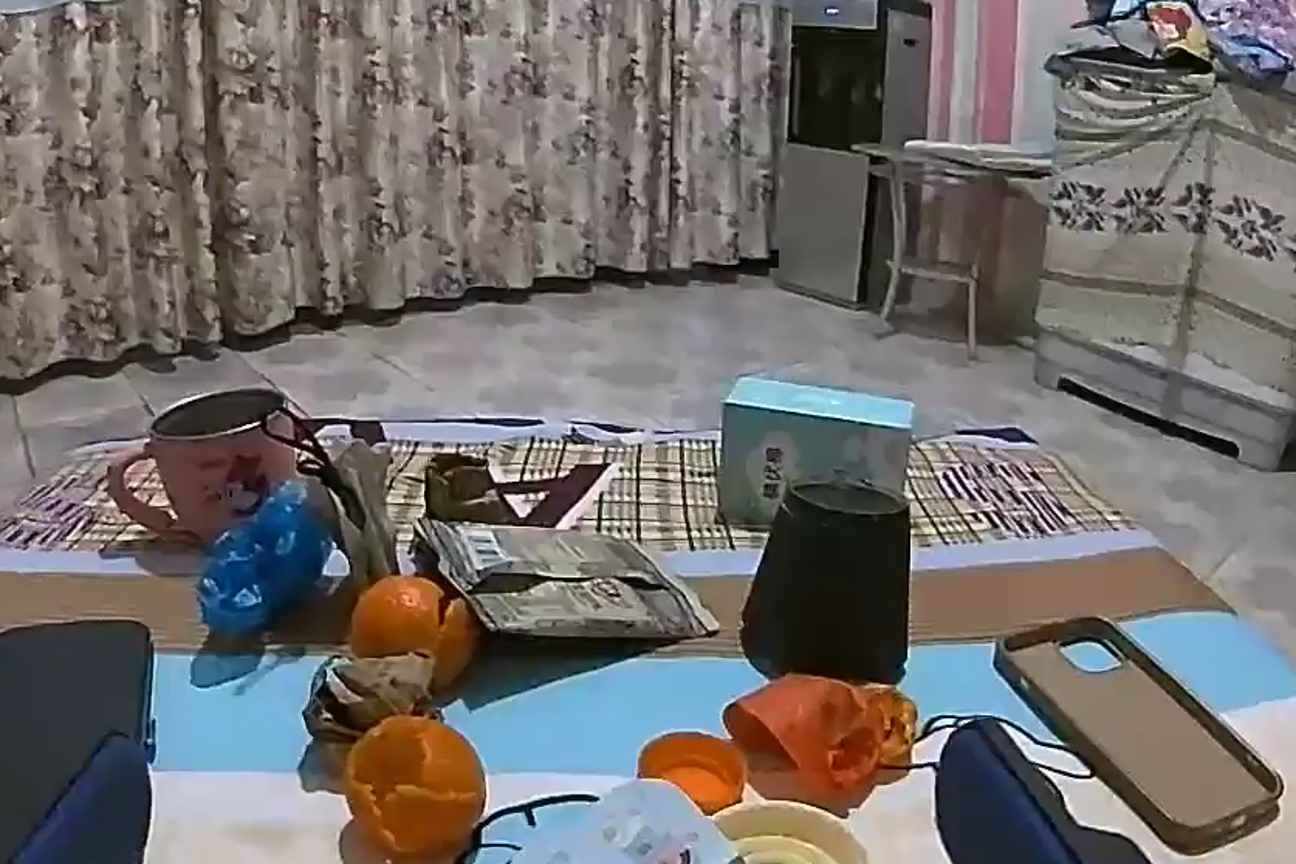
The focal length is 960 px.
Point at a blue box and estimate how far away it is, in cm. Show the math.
Pixel: (782, 435)
Endpoints: (721, 446), (906, 471)
Apparent size = sqrt((906 - 721)^2 + (471 - 446)^2) = 187 px
Actual size: about 10.6 cm
Depth = focal length * actual size / apparent size = 960 * 10.6 / 187 = 54.4 cm
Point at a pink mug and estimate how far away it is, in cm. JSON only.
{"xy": [223, 449], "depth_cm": 47.3}
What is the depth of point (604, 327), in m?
2.67
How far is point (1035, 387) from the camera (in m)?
2.26
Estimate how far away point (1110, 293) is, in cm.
202.7
